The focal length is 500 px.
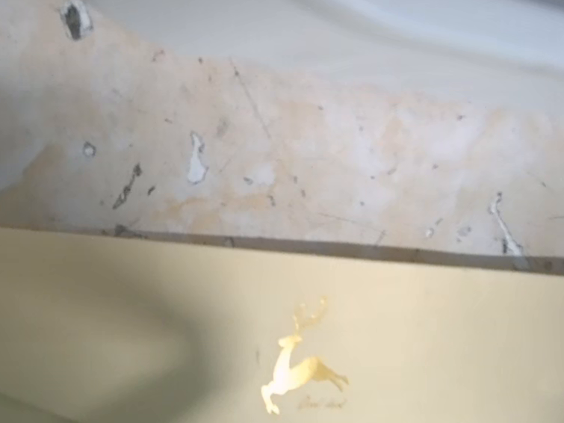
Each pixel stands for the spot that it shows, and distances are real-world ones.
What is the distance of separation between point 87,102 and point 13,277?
0.113ft

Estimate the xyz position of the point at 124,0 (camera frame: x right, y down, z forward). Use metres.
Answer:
(-0.028, -0.035, 0.084)

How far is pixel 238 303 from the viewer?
110 millimetres

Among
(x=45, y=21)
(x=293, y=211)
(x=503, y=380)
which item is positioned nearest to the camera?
(x=45, y=21)

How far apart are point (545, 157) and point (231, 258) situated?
10.6 centimetres

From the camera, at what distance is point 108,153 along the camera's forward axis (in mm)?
94

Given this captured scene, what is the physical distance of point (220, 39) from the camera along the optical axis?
0.307 ft

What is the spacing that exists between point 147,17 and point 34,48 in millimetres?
22

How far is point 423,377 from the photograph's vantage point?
0.145m

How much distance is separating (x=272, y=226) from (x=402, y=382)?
0.053 metres

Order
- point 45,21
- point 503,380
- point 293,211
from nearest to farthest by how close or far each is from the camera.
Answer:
point 45,21
point 293,211
point 503,380

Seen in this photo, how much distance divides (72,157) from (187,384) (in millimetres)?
50

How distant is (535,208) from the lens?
170 millimetres

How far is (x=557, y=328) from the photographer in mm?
179

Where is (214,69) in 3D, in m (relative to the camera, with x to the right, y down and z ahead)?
(-0.015, -0.029, 0.106)

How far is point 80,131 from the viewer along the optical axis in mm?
91

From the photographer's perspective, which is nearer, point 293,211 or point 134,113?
point 134,113

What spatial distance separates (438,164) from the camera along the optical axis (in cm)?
14.6

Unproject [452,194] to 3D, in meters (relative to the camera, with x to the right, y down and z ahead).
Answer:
(0.042, -0.005, 0.150)

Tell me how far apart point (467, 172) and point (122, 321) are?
10.2 centimetres

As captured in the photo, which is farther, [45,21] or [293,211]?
[293,211]

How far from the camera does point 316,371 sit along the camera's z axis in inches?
4.87

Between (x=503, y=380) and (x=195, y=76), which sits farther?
(x=503, y=380)
